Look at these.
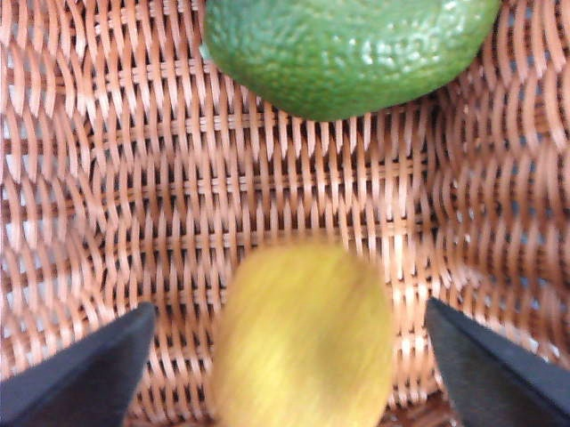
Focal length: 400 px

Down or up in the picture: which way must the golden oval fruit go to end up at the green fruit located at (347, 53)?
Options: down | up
up
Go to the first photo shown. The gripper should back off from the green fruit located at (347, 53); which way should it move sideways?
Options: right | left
left
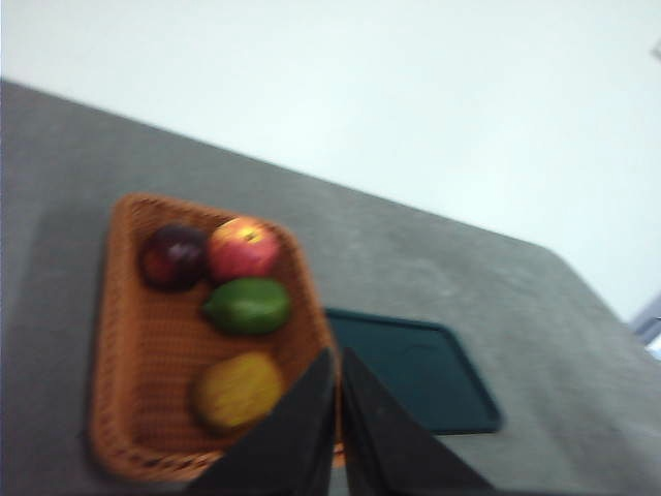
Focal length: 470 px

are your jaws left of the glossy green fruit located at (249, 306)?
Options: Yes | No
No
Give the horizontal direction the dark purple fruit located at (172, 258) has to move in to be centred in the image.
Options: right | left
right
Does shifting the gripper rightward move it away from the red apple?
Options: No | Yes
Yes
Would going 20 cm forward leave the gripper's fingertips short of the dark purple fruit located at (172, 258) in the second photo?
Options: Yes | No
Yes
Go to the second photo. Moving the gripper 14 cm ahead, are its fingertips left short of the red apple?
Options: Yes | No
Yes
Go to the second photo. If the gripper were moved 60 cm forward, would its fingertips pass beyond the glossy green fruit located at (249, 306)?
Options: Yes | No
Yes
